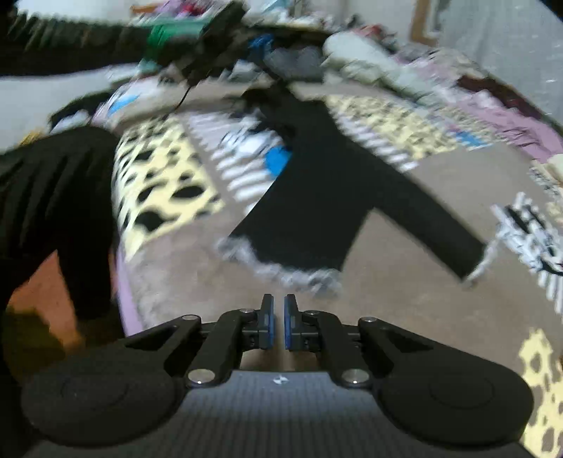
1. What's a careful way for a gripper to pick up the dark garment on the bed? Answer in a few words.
Pinch a fold of fabric gently
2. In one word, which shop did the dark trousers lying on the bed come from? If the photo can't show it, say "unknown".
Unknown
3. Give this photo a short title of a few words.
Robot gripper facing laundry on a bed
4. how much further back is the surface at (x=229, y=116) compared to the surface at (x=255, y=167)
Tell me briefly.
by 4.1 in
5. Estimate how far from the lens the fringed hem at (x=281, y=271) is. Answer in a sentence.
The fringed hem at (x=281, y=271) sits about 8.0 in away.
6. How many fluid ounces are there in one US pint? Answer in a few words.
16 fluid ounces
